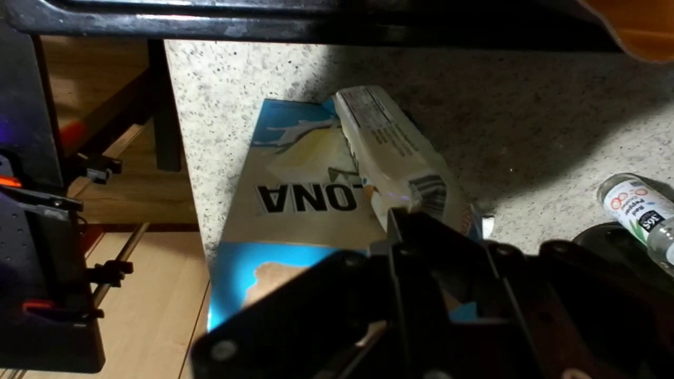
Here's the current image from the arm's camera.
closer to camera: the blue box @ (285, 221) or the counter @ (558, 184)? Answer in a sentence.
Comparing the blue box @ (285, 221) with the counter @ (558, 184), the nearer to the camera is the blue box.
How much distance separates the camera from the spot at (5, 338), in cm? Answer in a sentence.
The estimated depth of the spot at (5, 338) from the camera is 61.5 centimeters.
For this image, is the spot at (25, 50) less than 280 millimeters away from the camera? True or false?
false
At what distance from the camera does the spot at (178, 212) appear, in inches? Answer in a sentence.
From the lens, the spot at (178, 212) is about 58.6 inches away.
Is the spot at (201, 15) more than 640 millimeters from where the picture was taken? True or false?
false
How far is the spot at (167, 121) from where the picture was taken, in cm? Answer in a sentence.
The range from the camera to the spot at (167, 121) is 122.9 centimeters.
